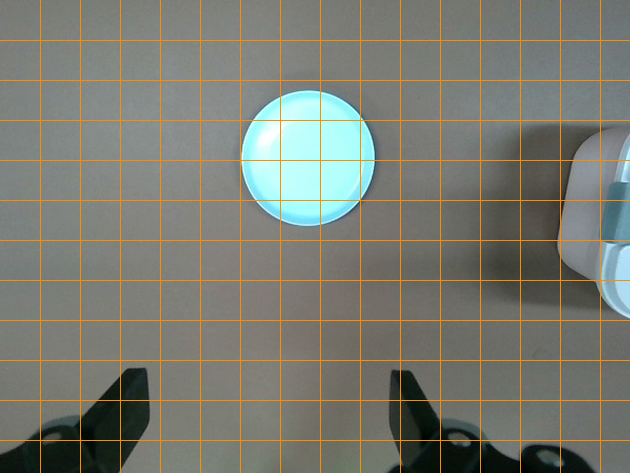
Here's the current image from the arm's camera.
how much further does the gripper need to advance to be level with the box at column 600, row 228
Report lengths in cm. 28.5cm
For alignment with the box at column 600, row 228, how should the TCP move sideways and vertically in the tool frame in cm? Right 34.2cm, up 4.8cm
